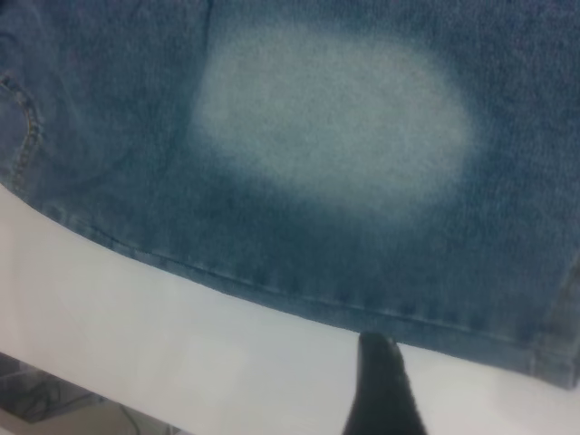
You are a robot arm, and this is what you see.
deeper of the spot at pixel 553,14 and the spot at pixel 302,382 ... spot at pixel 302,382
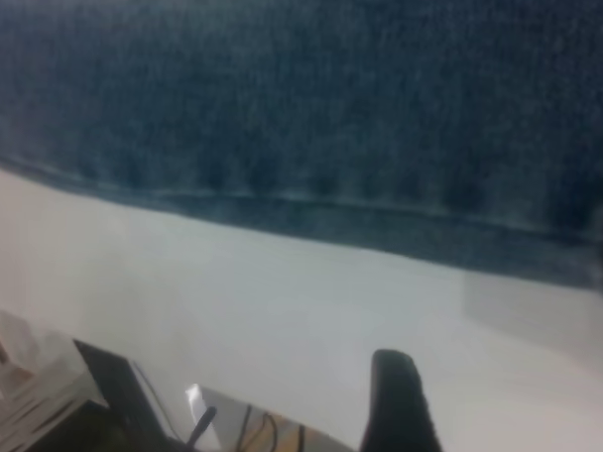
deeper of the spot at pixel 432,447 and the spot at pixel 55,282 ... spot at pixel 55,282
